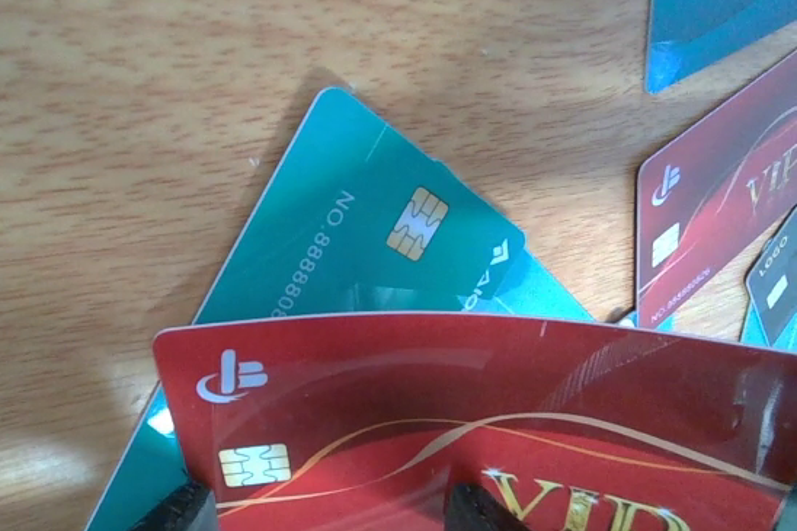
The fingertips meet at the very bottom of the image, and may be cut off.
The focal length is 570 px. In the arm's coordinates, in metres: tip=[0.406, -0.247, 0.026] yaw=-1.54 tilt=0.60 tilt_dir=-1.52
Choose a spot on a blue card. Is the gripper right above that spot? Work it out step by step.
Blue card: at (711, 12)
Spot straight below the gripper: (321, 503)
Error right in the picture ≈ 0.103 m
Error up in the picture ≈ 0.078 m
Picture right, in the arm's axes = (cos(yaw), sin(yaw)) = (cos(-1.54), sin(-1.54)) = (0.031, -1.000)
Picture up, in the arm's axes = (-sin(yaw), cos(yaw)) = (1.000, 0.031)
Move = error right × picture right + error up × picture up = 0.103 × (0.031, -1.000) + 0.078 × (1.000, 0.031) = (0.081, -0.101) m
Goal = tip + move = (0.406, -0.247) + (0.081, -0.101) = (0.487, -0.348) m
Length of the move = √(0.081² + (-0.101)²) = 0.129 m
Lined up (within 0.02 m)? 0.129 ≥ 0.02, so no
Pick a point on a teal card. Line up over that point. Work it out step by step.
Teal card: at (362, 223)
Spot straight below the gripper: (321, 503)
Error right in the picture ≈ 0.013 m
Error up in the picture ≈ 0.046 m
Picture right, in the arm's axes = (cos(yaw), sin(yaw)) = (cos(-1.54), sin(-1.54)) = (0.031, -1.000)
Picture up, in the arm's axes = (-sin(yaw), cos(yaw)) = (1.000, 0.031)
Move = error right × picture right + error up × picture up = 0.013 × (0.031, -1.000) + 0.046 × (1.000, 0.031) = (0.046, -0.012) m
Goal = tip + move = (0.406, -0.247) + (0.046, -0.012) = (0.452, -0.259) m
Length of the move = √(0.046² + (-0.012)²) = 0.048 m
Already lined up (within 0.02 m)? 0.048 ≥ 0.02, so no
